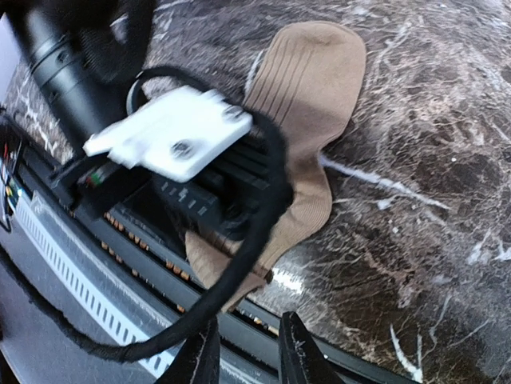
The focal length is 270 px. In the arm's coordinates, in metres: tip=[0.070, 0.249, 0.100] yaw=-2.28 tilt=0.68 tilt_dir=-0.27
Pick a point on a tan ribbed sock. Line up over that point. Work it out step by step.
Tan ribbed sock: at (307, 83)
Where the gripper would land: (293, 286)
Error right in the image ≈ 0.017 m
Error up in the image ≈ 0.145 m
Image right, in the arm's axes = (cos(yaw), sin(yaw)) = (cos(-2.28), sin(-2.28)) = (-0.651, -0.759)
Image up, in the arm's axes = (-sin(yaw), cos(yaw)) = (0.759, -0.651)
Move = error right × image right + error up × image up = 0.017 × (-0.651, -0.759) + 0.145 × (0.759, -0.651) = (0.099, -0.107) m
Goal = tip + move = (0.070, 0.249) + (0.099, -0.107) = (0.169, 0.142) m
Length of the move = √(0.099² + (-0.107)²) = 0.146 m
Lined up before the move (within 0.02 m)? 0.146 ≥ 0.02, so no
